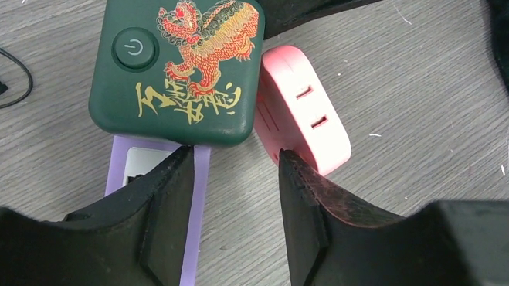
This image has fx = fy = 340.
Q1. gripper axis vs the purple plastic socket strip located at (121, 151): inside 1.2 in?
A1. No

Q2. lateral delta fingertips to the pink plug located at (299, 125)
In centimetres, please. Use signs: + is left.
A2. -2.4

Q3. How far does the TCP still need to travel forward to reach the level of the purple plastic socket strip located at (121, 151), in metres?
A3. 0.009

